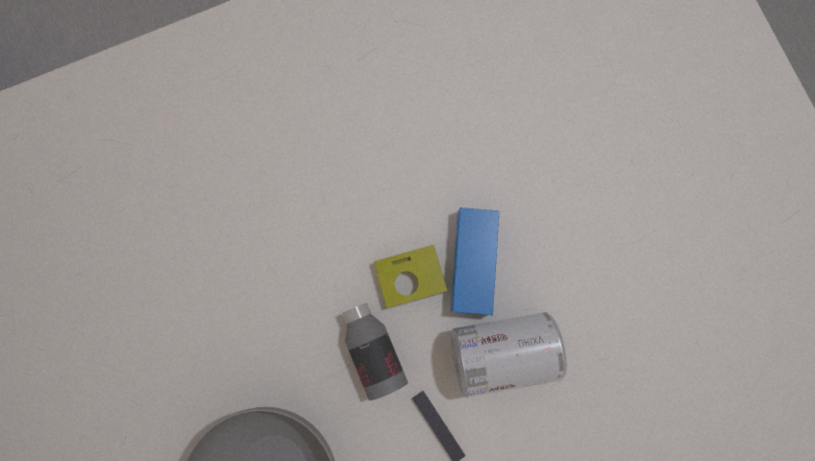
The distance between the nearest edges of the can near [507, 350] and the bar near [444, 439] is 3.9 cm.
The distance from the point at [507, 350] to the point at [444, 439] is 13.7 cm.
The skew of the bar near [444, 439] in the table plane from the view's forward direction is 35 deg.
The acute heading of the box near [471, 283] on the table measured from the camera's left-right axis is 85 deg.
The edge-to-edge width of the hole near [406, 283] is 2.7 cm.
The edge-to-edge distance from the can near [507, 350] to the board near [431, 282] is 4.3 cm.
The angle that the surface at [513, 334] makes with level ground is 36 deg.
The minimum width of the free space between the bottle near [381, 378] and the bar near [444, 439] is 2.0 cm.
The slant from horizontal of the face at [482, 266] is 0 deg.
